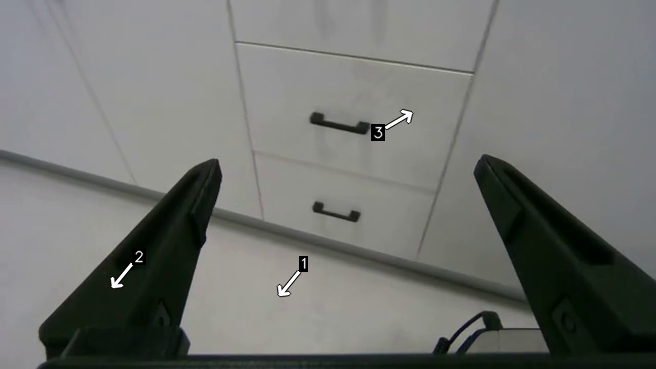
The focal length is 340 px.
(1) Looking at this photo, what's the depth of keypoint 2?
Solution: 7.5 cm
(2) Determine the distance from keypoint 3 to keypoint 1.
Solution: 50.3 cm
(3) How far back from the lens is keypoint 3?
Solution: 52.2 cm
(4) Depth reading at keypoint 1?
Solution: 77.6 cm
